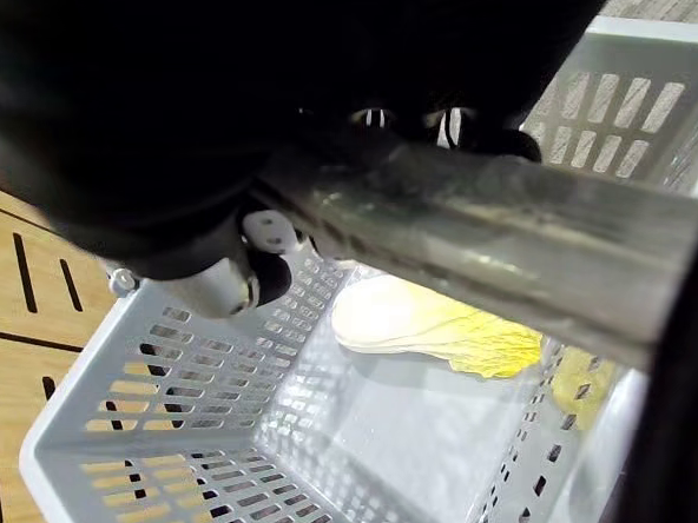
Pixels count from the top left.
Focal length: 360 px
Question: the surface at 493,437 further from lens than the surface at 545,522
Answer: Yes

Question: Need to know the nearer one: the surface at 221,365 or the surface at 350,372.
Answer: The surface at 221,365

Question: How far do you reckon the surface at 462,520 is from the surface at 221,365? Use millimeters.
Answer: 222 millimetres

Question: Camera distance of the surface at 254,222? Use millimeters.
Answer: 83 millimetres

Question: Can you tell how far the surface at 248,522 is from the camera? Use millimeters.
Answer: 236 millimetres

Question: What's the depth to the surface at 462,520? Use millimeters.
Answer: 267 millimetres

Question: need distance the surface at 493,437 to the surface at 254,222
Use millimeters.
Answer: 281 millimetres

